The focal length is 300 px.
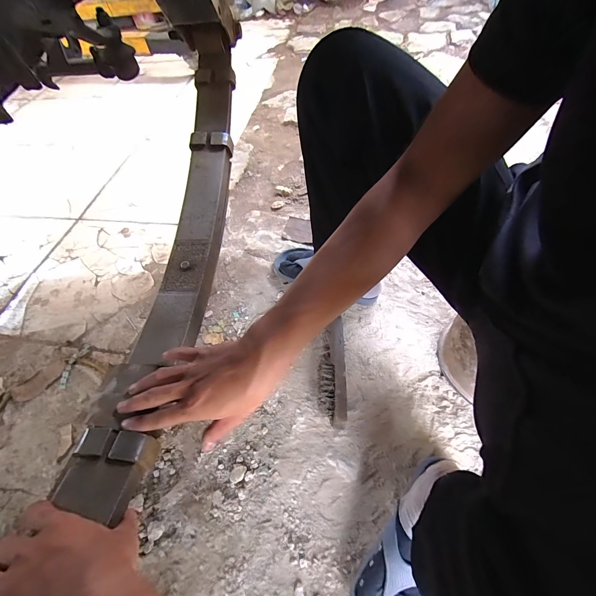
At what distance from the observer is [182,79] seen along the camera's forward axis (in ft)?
4.854

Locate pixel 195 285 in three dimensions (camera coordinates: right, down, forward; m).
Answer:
(-0.152, -0.018, 0.440)

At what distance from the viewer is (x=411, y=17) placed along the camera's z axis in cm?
158.1

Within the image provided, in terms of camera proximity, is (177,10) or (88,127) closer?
(177,10)

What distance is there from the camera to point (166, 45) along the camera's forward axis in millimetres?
1347

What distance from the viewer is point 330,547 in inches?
18.27

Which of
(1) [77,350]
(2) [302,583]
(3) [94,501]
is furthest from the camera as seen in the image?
(1) [77,350]

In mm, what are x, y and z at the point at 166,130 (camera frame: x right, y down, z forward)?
(-625, -798, 1411)

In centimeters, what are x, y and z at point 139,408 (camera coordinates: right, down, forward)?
(-16.7, 11.6, 31.2)

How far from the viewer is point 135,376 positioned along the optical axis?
350 millimetres

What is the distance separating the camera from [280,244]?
78.2 centimetres

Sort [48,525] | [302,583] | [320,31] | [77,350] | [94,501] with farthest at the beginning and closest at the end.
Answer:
[320,31] > [77,350] > [302,583] > [94,501] > [48,525]

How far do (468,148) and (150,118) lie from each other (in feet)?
5.214

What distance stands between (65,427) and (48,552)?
0.456m

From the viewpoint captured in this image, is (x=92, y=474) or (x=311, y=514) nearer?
(x=92, y=474)

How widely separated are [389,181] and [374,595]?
525 mm

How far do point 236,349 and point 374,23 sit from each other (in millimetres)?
2030

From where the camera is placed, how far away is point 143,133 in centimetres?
149.9

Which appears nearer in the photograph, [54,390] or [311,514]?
[311,514]

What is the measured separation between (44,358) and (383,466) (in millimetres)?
744

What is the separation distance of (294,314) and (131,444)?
20.8 centimetres

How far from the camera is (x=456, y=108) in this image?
0.837ft

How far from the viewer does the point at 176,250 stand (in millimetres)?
472
